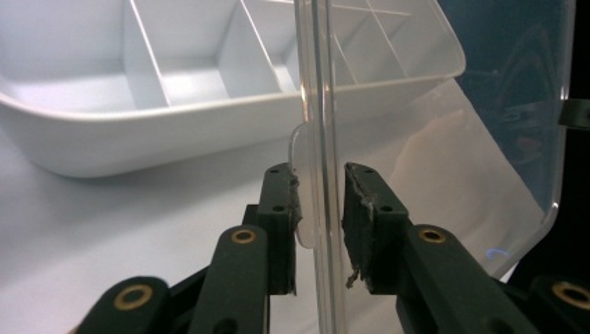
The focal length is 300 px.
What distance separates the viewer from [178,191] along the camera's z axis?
6.92 inches

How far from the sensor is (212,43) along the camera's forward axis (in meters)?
0.20

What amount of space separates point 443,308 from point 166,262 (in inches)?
5.69

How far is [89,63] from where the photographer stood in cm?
17.4

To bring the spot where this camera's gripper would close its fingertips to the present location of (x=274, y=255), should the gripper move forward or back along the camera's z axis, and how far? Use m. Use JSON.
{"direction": "back", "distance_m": 0.037}

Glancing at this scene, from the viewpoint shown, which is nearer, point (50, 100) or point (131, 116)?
point (131, 116)

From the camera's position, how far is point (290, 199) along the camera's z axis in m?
0.09

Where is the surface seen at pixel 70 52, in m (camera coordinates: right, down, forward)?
(-0.123, -0.063, 0.164)

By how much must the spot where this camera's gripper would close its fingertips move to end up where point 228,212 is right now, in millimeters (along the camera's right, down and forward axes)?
(-50, 20, 73)

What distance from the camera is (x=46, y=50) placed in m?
0.16

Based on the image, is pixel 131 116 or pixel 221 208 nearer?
pixel 131 116

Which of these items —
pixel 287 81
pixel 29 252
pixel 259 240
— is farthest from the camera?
pixel 287 81

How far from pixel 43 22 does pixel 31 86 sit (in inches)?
1.36

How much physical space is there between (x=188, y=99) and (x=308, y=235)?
139 mm

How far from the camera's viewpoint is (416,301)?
0.07m

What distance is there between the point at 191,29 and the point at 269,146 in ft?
0.29

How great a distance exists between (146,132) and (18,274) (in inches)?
3.39

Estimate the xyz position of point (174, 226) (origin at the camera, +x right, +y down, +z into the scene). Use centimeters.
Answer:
(-6.7, 3.3, 16.8)

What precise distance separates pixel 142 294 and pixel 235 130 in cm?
11.0

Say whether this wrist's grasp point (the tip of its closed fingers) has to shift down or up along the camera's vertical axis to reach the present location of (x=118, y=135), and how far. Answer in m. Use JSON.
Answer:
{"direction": "up", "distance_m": 0.019}

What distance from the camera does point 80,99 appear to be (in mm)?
165

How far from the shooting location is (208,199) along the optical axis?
183mm

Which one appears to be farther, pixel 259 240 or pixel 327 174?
pixel 327 174

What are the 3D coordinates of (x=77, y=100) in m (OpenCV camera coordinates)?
(-0.119, -0.036, 0.164)

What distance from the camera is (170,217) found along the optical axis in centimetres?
16.8

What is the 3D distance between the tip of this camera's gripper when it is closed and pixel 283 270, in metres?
0.04

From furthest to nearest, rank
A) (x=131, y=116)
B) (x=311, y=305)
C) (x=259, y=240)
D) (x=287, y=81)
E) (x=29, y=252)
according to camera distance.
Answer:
(x=287, y=81), (x=311, y=305), (x=29, y=252), (x=131, y=116), (x=259, y=240)
